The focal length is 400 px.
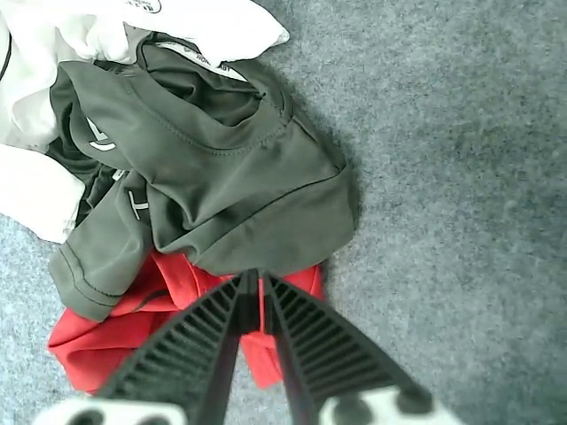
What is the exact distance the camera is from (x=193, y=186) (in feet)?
0.792

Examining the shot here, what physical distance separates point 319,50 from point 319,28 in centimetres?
1.5

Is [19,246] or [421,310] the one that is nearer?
[421,310]

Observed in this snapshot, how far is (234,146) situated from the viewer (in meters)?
0.258

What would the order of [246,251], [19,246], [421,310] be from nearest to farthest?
[246,251] < [421,310] < [19,246]

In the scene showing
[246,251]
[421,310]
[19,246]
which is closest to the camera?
[246,251]

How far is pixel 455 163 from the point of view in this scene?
0.259m

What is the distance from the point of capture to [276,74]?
0.287 meters

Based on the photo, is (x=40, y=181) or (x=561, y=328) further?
(x=40, y=181)

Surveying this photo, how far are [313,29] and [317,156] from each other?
100mm

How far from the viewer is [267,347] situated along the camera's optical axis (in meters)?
0.282

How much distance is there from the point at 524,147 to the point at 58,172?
1.003 feet

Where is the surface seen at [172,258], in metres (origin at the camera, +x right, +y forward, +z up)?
(-0.071, 0.258, -0.029)

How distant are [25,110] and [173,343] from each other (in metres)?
0.264

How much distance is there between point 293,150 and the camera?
0.253 m

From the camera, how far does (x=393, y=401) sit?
76 millimetres

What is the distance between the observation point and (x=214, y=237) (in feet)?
0.770

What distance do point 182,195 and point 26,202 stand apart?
0.129 meters

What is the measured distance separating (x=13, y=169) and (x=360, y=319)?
0.254m

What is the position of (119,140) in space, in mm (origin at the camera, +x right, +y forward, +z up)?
(-100, 246, 45)

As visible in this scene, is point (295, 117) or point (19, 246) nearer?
point (295, 117)

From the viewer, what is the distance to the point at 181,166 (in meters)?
0.244

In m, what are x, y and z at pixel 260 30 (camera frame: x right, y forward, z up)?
(-0.013, 0.242, 0.111)
